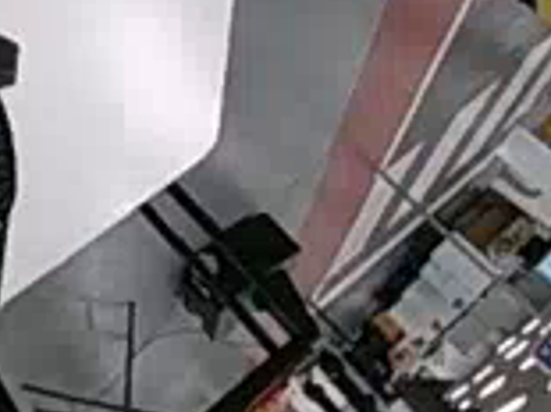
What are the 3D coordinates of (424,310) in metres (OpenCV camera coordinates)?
(1.345, 0.960, 7.740)

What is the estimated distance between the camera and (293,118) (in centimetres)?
366.4

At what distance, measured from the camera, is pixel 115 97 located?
27.46 inches

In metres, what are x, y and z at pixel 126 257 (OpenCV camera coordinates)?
(-0.671, 0.228, 3.412)

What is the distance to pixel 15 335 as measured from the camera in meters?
3.12

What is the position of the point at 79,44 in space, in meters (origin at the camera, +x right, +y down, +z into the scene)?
(-0.158, -0.131, 0.600)

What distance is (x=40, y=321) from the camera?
10.476ft

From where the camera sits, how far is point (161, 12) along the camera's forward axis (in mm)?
654

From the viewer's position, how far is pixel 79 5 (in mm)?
563

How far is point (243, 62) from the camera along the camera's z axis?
2813mm

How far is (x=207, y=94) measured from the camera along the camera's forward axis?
827 millimetres

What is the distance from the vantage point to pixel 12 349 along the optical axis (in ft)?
10.49
